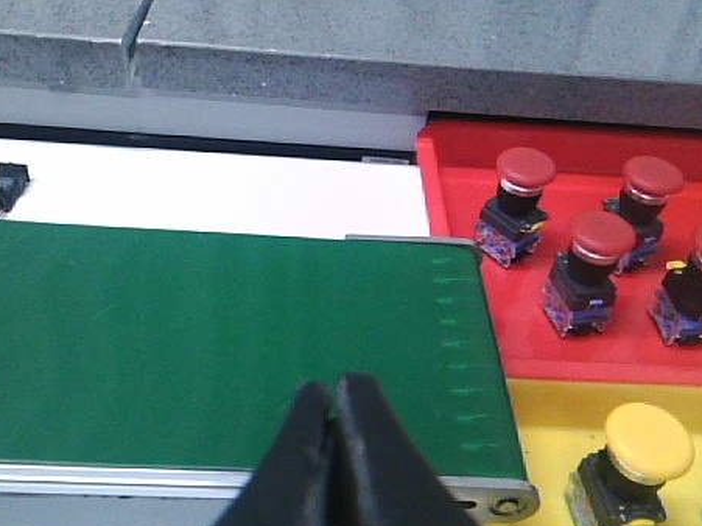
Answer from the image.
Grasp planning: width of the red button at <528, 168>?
36 millimetres
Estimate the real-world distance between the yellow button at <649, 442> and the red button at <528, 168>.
201 millimetres
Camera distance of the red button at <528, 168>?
486 millimetres
